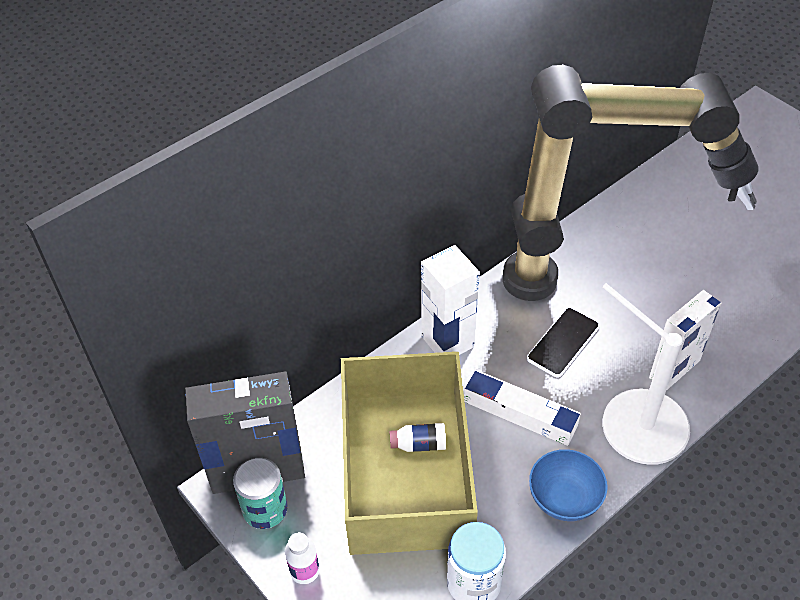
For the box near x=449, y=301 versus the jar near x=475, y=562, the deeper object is the box.
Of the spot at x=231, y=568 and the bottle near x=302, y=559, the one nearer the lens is the bottle near x=302, y=559.
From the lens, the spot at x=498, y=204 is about 7 ft away.
